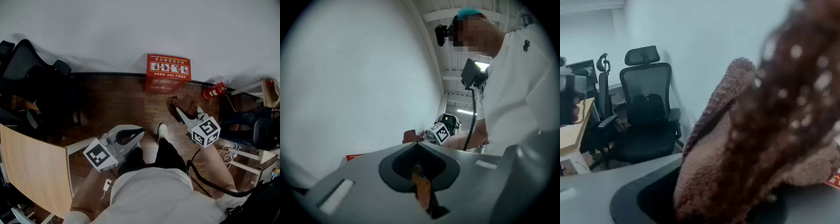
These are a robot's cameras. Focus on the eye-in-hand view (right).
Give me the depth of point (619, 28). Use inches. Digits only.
85
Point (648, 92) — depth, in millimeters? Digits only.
1146
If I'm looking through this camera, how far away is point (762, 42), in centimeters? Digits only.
44
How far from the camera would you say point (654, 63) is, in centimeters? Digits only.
112
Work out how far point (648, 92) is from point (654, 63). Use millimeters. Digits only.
252
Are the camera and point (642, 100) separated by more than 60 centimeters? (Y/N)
Y
